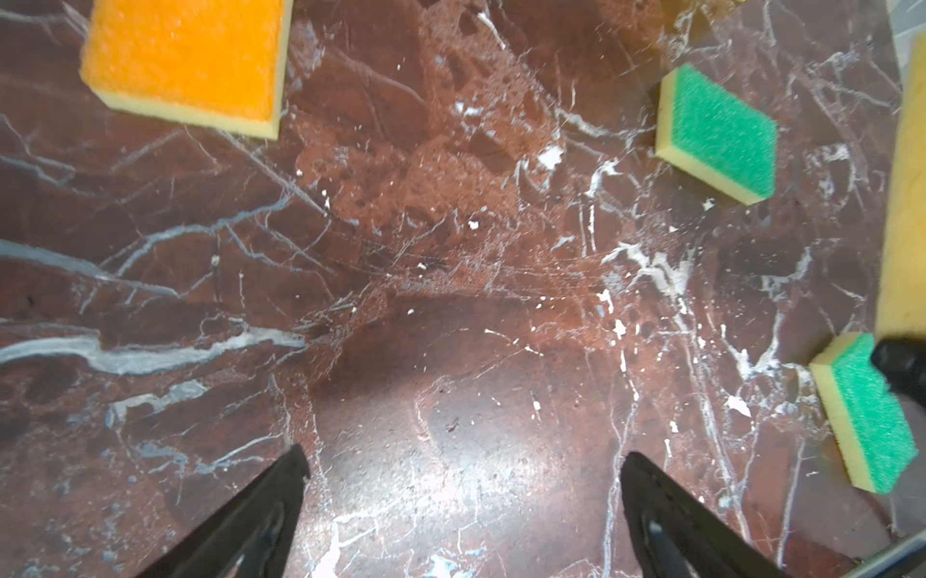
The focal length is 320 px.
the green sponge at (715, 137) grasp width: 7.5 cm
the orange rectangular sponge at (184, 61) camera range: 14.6 cm
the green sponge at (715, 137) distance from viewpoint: 25.9 cm
